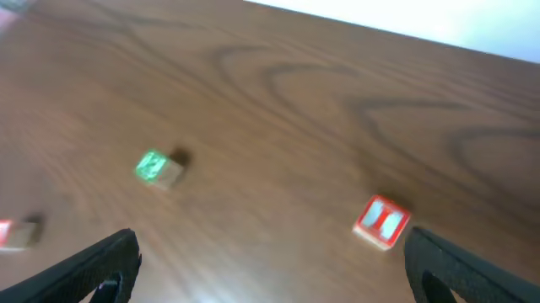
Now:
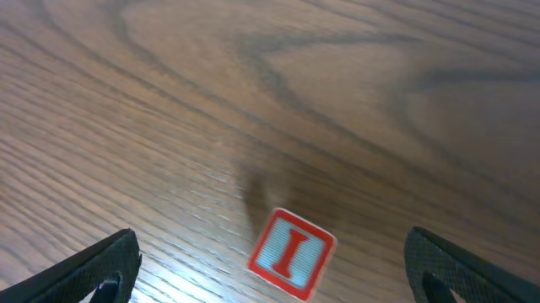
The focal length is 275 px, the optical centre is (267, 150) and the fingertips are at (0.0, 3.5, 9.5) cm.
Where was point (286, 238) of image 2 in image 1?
[380, 211]
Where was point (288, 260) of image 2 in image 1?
[380, 223]
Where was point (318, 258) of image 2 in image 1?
[399, 224]
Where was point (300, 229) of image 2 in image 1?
[389, 207]
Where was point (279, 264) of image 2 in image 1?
[375, 225]
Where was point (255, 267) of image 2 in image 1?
[361, 225]
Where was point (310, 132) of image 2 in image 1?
[392, 158]
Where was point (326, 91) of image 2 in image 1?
[405, 134]
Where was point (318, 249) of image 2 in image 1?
[399, 219]
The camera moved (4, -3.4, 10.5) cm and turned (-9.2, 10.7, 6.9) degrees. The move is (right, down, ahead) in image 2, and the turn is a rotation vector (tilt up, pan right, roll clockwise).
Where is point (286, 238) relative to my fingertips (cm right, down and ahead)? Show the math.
In image 1: (380, 211)
Lens distortion: small
Without the rotation = (380, 211) rotated by (9.2, -10.7, -6.9) degrees = (326, 154)
Parallax in y = 154 - 238 = -84 px
Pixels from centre = 154 - 150 = 4 px
Depth = (focal length * move down - pixels from centre * move ahead) / parallax = (275 * (-3.4) - 4 * 10.5) / (-84) = (-935 - 42) / (-84) = -977 / (-84) = 11.6 cm
Right of the camera = (x - centre x) * depth / focal length = (286 - 267) * 11.6 / 275 = 0.8 cm
Down from the camera = (y - centre y) * depth / focal length = (238 - 150) * 11.6 / 275 = 3.7 cm
Offset = (right, down, depth) - fingertips = (0.8, 3.7, 11.6) - (0.0, 3.5, 9.5) = (0.8, 0.2, 2.1) cm
Between the fingers? no
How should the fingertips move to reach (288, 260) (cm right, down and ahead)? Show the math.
In image 1: (380, 223)
Lens distortion: small
Without the rotation = (380, 223) rotated by (9.2, -10.7, -6.9) degrees = (326, 165)
Parallax in y = 165 - 260 = -95 px
Pixels from centre = 165 - 150 = 15 px
Depth = (focal length * move down - pixels from centre * move ahead) / parallax = (275 * (-3.4) - 15 * 10.5) / (-95) = (-935 - 157.5) / (-95) = -1092.5 / (-95) = 11.5 cm
Right of the camera = (x - centre x) * depth / focal length = (288 - 267) * 11.5 / 275 = 0.9 cm
Down from the camera = (y - centre y) * depth / focal length = (260 - 150) * 11.5 / 275 = 4.6 cm
Offset = (right, down, depth) - fingertips = (0.9, 4.6, 11.5) - (0.0, 3.5, 9.5) = (0.9, 1.1, 2.0) cm
Between the fingers? no
